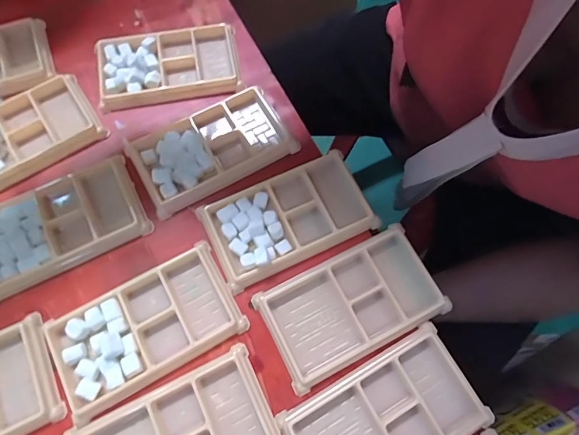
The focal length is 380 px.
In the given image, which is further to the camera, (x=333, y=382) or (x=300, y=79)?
(x=300, y=79)

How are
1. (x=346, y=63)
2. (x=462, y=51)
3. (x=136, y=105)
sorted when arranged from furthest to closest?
(x=346, y=63) → (x=136, y=105) → (x=462, y=51)

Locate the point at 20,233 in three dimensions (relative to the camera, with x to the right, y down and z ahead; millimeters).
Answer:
(-214, 12, 306)

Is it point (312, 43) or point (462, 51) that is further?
point (312, 43)

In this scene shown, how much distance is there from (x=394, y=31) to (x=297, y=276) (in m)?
0.350

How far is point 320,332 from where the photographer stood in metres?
0.299

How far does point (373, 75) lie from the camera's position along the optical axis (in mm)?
499

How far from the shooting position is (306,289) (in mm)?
310

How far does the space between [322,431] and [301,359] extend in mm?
52

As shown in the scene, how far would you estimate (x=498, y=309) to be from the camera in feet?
1.277

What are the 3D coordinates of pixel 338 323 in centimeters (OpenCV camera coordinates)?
(3.8, 8.3, 30.1)

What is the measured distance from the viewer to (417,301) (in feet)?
0.998

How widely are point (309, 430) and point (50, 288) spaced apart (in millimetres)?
230

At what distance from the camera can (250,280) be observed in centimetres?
30.6

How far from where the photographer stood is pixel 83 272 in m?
0.312

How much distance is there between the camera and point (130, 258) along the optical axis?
316 mm

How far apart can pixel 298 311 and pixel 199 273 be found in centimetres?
8.6

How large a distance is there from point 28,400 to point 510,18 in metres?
0.408

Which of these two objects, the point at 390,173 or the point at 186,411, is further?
the point at 390,173

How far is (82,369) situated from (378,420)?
21.9cm

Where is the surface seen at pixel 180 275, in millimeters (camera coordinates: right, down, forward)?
(-88, 47, 310)

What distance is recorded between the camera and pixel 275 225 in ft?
1.027

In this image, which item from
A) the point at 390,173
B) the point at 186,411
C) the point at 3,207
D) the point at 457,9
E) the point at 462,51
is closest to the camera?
the point at 457,9
